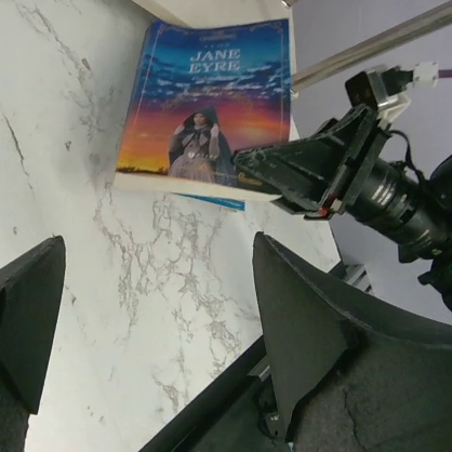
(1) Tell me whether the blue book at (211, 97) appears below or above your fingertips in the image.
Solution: Above.
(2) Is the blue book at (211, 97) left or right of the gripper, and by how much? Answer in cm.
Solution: 4.7 cm right.
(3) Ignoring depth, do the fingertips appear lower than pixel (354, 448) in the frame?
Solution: No.
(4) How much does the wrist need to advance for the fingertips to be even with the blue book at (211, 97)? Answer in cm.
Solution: 23.9 cm.
